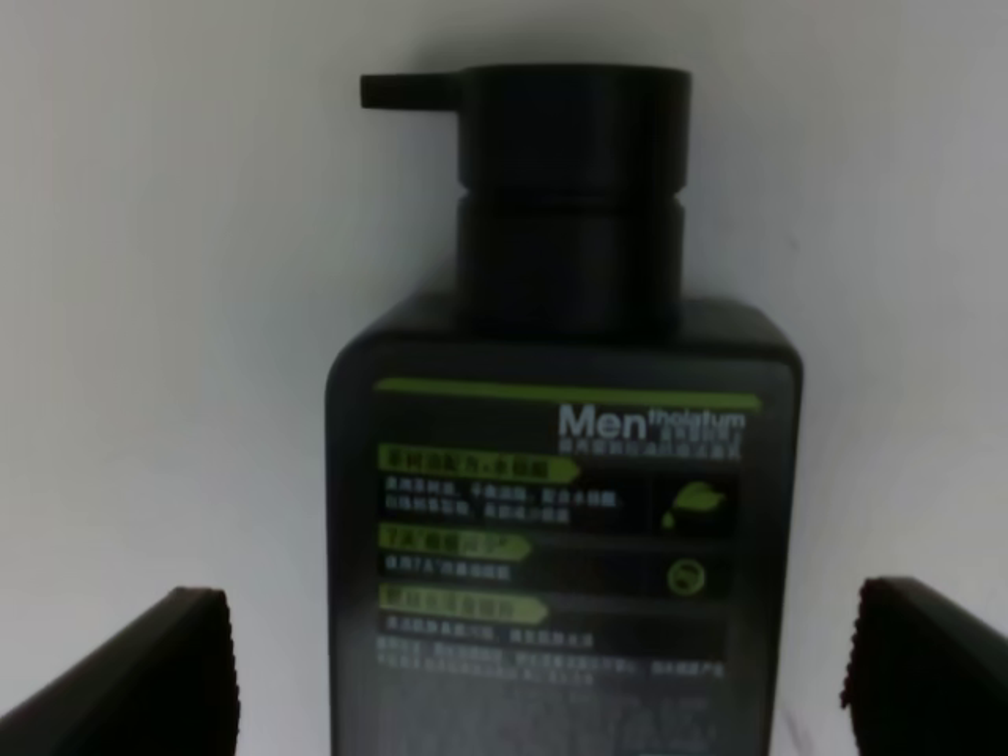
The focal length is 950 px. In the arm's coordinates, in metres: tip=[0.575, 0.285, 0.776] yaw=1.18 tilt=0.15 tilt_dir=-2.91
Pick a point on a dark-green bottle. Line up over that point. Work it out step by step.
Dark-green bottle: pixel (558, 520)
Spot straight below the gripper: (541, 592)
Gap right in the image ~ 0.002 m
Gap up in the image ~ 0.011 m
Image right, in the arm's axes = (cos(yaw), sin(yaw)) = (cos(1.18), sin(1.18)) = (0.381, 0.925)
Image up, in the arm's axes = (-sin(yaw), cos(yaw)) = (-0.925, 0.381)
Move = gap right * image right + gap up * image up = 0.002 * (0.381, 0.925) + 0.011 * (-0.925, 0.381) = (-0.009, 0.006) m
Target = tip + move = (0.575, 0.285) + (-0.009, 0.006) = (0.566, 0.291) m
Length of the move = sqrt((-0.009)**2 + 0.006**2) = 0.011 m
Lined up already (within 0.02 m)? 0.011 < 0.02, so yes
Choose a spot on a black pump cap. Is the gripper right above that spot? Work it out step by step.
Black pump cap: pixel (570, 191)
Spot straight below the gripper: (541, 592)
Gap right in the image ~ 0.004 m
Gap up in the image ~ 0.054 m
Image right, in the arm's axes = (cos(yaw), sin(yaw)) = (cos(1.18), sin(1.18)) = (0.381, 0.925)
Image up, in the arm's axes = (-sin(yaw), cos(yaw)) = (-0.925, 0.381)
Move = gap right * image right + gap up * image up = 0.004 * (0.381, 0.925) + 0.054 * (-0.925, 0.381) = (-0.048, 0.024) m
Target = tip + move = (0.575, 0.285) + (-0.048, 0.024) = (0.527, 0.309) m
Length of the move = sqrt((-0.048)**2 + 0.024**2) = 0.054 m
Lined up (within 0.02 m)? 0.054 >= 0.02, so no
